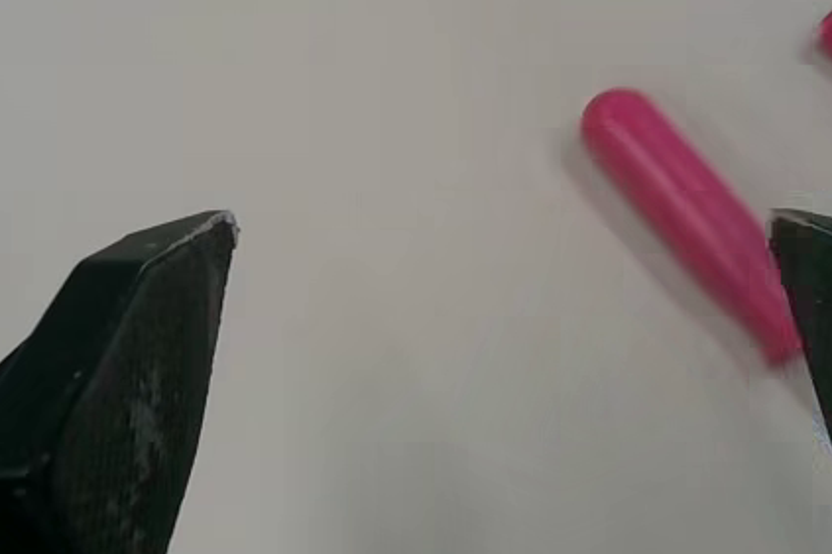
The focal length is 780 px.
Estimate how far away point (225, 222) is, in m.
0.097
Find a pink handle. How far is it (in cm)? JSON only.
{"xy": [646, 158], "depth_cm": 20.6}
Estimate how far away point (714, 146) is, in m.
0.227
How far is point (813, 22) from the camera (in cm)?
24.6
